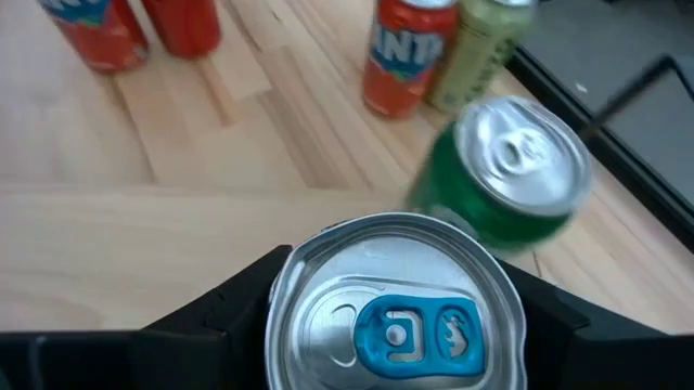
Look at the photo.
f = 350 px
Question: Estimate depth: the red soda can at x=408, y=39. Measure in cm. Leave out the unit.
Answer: 26.6

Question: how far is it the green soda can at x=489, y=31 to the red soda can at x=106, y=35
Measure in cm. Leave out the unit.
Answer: 32.9

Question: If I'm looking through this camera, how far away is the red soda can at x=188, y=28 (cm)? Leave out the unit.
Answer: 33.6

